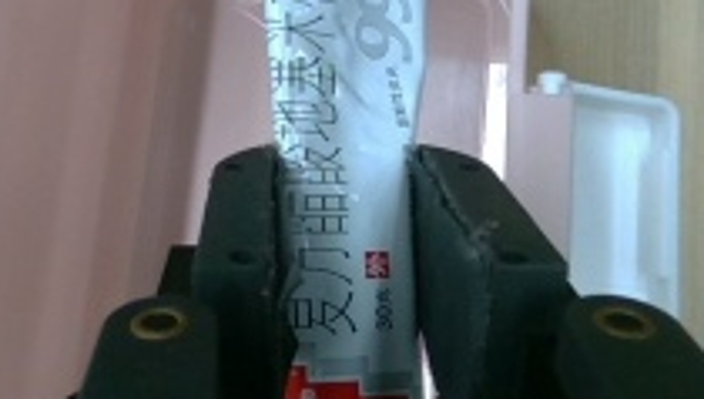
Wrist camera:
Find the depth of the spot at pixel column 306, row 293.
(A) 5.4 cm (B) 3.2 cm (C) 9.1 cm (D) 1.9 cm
(C)
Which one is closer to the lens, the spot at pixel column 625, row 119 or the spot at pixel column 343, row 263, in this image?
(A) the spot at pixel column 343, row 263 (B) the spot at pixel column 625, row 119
(A)
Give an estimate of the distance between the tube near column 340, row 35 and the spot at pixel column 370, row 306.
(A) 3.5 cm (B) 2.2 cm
(A)
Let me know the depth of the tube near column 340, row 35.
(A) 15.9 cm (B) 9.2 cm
(B)
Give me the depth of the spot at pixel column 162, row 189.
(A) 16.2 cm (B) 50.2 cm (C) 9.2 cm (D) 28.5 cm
(D)
